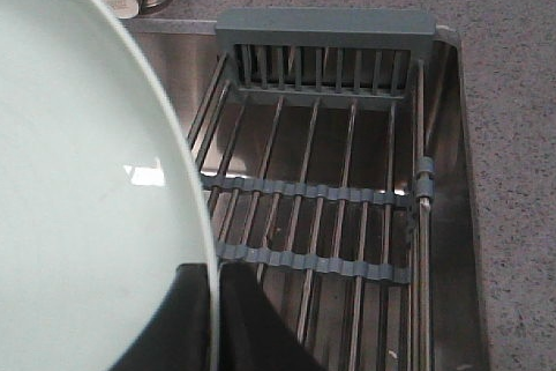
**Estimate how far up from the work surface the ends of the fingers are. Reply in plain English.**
The drop is 164 millimeters.

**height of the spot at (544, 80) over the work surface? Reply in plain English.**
Its height is 0 millimeters.

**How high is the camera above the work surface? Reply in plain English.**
The camera is at 267 millimeters.

